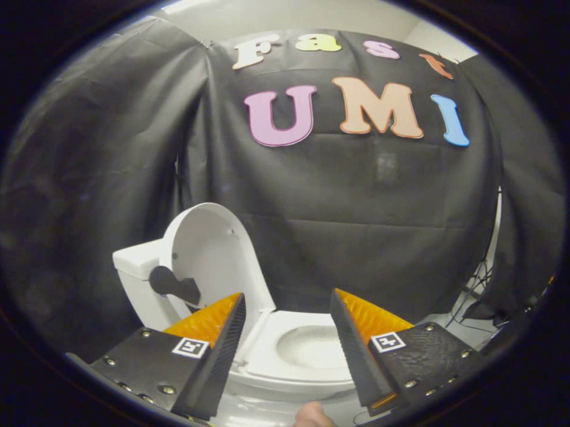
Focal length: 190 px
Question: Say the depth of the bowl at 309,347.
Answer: It's about 13.2 in away.

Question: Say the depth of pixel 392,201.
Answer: It's about 18.3 in away.

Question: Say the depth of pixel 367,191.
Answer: It's about 18.4 in away.

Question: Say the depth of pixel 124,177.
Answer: It's about 16.5 in away.

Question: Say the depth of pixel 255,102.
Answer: It's about 20.3 in away.

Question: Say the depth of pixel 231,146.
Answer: It's about 21.6 in away.

